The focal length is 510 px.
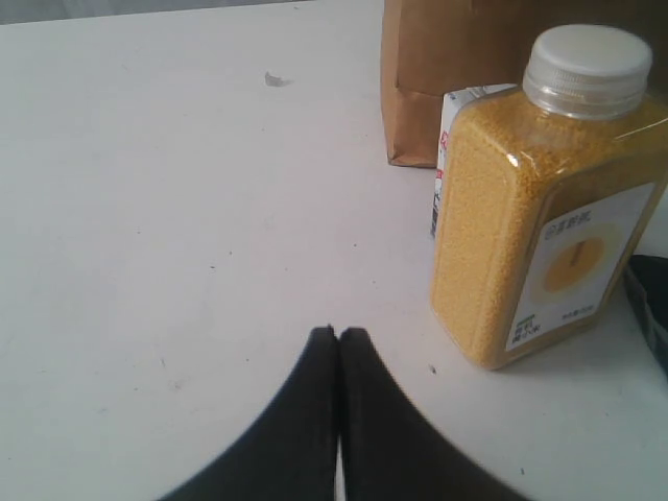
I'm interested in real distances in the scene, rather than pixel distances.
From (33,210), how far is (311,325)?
0.763ft

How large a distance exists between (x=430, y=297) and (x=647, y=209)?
120 millimetres

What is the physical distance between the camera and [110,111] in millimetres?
479

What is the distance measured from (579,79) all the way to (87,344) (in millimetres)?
268

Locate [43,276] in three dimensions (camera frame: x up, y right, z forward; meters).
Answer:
(-0.030, -0.181, 0.325)

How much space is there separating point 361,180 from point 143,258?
0.535ft

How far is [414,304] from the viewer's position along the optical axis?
0.30 m

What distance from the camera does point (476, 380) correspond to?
0.26m

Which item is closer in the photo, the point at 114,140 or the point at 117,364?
the point at 117,364

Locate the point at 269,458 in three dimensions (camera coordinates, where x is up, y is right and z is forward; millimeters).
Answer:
(-30, -8, 68)

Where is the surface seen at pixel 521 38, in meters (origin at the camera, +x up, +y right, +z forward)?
(0.111, 0.111, 0.303)

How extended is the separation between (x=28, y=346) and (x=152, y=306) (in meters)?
0.07

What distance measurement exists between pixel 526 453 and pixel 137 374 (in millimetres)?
192

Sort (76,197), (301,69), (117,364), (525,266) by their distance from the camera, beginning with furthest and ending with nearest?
(301,69) → (76,197) → (117,364) → (525,266)

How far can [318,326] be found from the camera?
28.6cm

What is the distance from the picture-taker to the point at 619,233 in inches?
8.76

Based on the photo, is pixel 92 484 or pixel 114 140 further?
pixel 114 140

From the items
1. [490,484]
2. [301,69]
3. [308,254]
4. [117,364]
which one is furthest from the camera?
[301,69]

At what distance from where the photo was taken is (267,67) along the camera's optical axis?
1.735ft

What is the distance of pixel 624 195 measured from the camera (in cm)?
20.5

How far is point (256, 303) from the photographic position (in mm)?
301

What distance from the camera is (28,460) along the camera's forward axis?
23.5 cm

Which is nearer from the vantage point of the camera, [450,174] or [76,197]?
[450,174]
